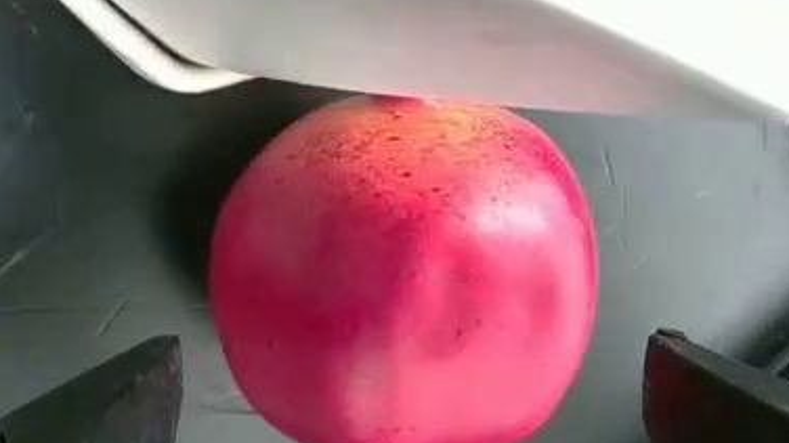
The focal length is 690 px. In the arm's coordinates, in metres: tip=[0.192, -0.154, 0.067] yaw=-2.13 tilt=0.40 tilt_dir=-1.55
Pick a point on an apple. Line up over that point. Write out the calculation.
Apple: pixel (403, 282)
Where the gripper would land: (427, 373)
Error right in the picture ~ -0.005 m
Error up in the picture ~ 0.015 m
Picture right, in the arm's axes = (cos(yaw), sin(yaw)) = (cos(-2.13), sin(-2.13)) = (-0.531, -0.848)
Picture up, in the arm's axes = (-sin(yaw), cos(yaw)) = (0.848, -0.531)
Move = error right * picture right + error up * picture up = -0.005 * (-0.531, -0.848) + 0.015 * (0.848, -0.531) = (0.015, -0.004) m
Goal = tip + move = (0.192, -0.154) + (0.015, -0.004) = (0.207, -0.158) m
Distance to move = sqrt(0.015**2 + (-0.004)**2) = 0.016 m
Lined up already (within 0.02 m)? 0.016 < 0.02, so yes
